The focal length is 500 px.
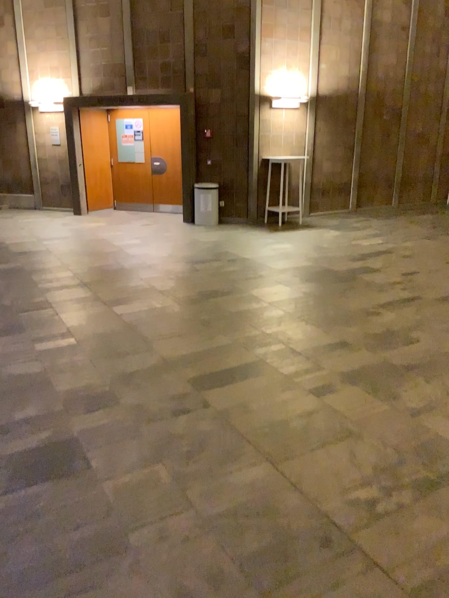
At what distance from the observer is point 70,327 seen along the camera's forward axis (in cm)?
404

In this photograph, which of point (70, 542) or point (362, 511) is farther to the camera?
point (362, 511)

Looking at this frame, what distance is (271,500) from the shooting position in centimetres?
214

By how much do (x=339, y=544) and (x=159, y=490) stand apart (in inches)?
31.0

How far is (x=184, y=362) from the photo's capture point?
3438mm

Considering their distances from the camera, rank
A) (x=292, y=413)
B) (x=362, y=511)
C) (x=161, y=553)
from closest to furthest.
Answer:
(x=161, y=553), (x=362, y=511), (x=292, y=413)

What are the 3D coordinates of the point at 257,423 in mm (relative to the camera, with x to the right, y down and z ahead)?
(184, 712, 2707)

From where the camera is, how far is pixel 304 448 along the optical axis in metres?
2.49

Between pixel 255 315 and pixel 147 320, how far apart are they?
0.92 metres

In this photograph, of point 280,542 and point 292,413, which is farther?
point 292,413

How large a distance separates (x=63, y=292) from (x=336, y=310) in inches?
104

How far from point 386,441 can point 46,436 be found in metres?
1.75

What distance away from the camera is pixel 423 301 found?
15.0 ft

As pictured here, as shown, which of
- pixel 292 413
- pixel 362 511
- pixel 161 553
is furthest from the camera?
pixel 292 413

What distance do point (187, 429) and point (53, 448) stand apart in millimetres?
676

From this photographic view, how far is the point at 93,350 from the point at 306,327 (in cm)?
169

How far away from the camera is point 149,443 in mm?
2520

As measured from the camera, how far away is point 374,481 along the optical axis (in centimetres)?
225

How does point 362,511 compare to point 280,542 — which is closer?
point 280,542

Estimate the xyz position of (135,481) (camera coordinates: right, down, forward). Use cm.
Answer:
(-40, 86, 225)

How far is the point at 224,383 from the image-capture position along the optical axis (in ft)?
10.3

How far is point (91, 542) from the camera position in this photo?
75.4 inches

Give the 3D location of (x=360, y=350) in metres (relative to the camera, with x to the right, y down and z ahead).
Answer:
(1.00, 0.42, 3.62)
